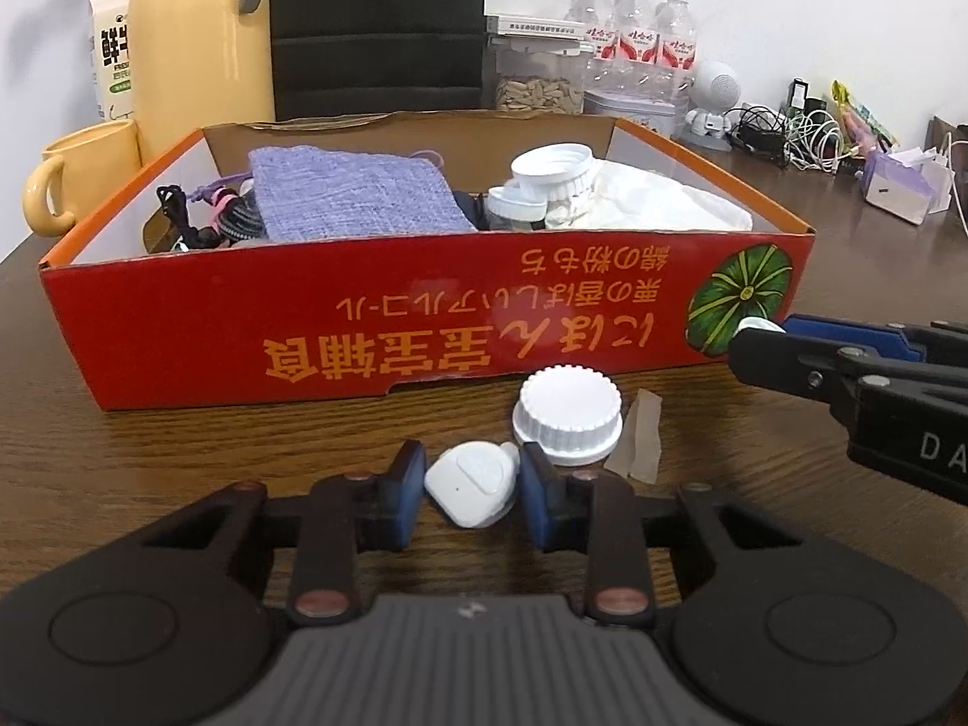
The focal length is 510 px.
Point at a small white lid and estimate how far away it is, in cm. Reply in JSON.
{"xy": [571, 407], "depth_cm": 17.8}
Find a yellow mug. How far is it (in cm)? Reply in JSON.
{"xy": [90, 162], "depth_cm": 32.7}
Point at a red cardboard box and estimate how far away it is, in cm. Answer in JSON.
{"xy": [307, 320], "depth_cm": 17.2}
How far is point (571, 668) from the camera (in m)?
0.047
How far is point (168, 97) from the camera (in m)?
0.349
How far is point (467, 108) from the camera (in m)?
0.543
